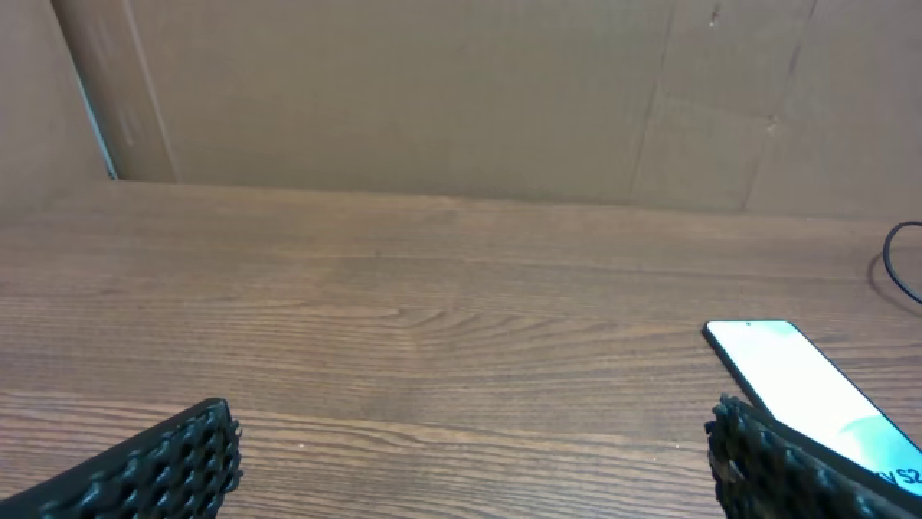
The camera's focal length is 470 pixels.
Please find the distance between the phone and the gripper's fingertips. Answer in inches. 13.2
